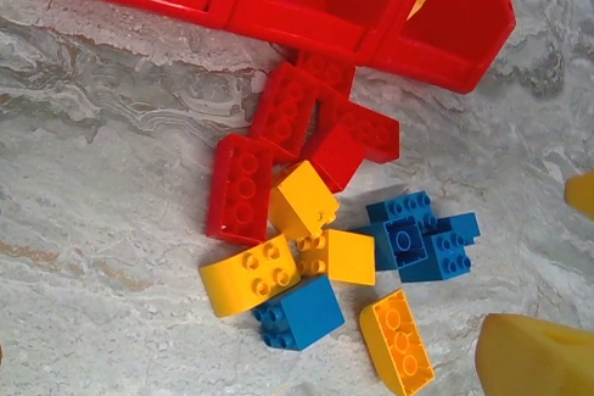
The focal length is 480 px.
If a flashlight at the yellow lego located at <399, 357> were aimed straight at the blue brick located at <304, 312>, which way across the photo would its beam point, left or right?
Left
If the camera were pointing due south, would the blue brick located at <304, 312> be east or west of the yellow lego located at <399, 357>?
East
